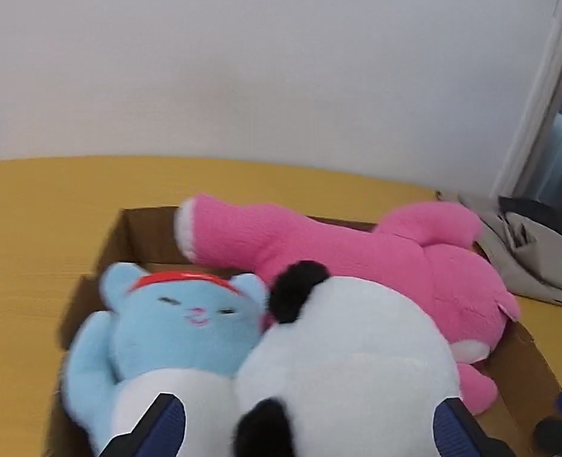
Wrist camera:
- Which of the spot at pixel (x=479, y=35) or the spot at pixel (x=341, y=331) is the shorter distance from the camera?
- the spot at pixel (x=341, y=331)
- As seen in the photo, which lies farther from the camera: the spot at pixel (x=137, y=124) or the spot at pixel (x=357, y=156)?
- the spot at pixel (x=357, y=156)
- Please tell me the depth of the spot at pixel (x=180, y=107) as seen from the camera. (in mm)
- about 712 mm
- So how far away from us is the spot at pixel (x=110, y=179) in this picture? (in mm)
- about 647 mm
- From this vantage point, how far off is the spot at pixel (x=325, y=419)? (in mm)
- about 173 mm
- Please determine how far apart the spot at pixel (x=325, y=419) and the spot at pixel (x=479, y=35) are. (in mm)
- about 853 mm
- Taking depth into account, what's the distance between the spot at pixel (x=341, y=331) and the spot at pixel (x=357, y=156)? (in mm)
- about 674 mm
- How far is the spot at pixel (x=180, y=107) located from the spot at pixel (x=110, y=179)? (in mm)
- about 202 mm
